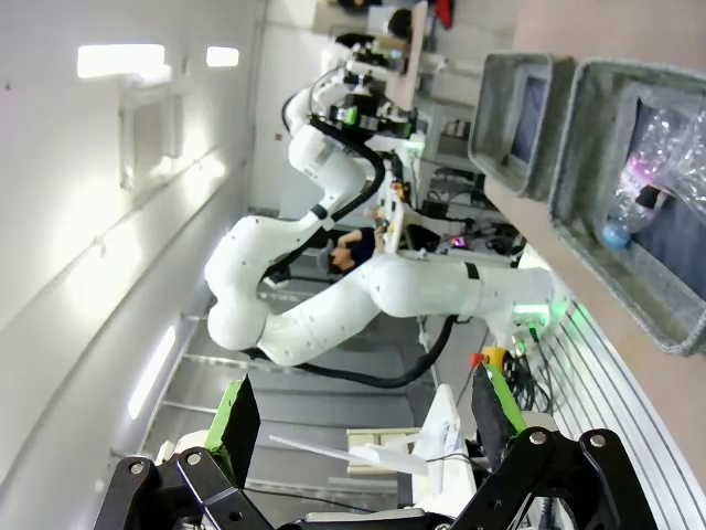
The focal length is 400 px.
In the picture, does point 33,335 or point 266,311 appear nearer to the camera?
point 266,311

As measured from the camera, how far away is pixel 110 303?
7.585ft

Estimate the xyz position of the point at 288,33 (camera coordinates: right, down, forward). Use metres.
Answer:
(-0.824, -3.177, 4.680)

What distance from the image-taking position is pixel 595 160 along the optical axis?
0.432 m

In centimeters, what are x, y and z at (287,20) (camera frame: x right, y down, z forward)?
(-84.3, -337.0, 462.4)

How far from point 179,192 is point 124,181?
3.064 ft

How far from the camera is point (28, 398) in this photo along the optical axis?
148.9 centimetres

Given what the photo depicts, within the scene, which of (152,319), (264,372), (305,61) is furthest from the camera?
(305,61)

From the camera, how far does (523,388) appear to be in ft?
2.646

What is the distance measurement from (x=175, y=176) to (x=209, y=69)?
1.202 m

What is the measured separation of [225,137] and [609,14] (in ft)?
14.052

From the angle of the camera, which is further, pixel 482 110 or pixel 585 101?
pixel 482 110

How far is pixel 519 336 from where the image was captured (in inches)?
31.99

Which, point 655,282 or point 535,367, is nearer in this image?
point 655,282

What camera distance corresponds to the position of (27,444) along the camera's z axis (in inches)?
56.62

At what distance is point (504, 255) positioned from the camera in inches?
101.94

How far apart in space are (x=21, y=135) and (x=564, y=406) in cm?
219.4

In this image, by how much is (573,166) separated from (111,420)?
9.462 ft

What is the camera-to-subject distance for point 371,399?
11.957ft

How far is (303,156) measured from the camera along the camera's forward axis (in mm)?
822

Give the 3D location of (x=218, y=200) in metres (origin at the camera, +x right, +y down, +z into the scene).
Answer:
(-1.465, -0.809, 4.296)

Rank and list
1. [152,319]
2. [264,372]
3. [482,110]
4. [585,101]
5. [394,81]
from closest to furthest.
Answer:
[585,101] < [482,110] < [394,81] < [152,319] < [264,372]

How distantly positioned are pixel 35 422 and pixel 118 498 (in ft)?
7.369
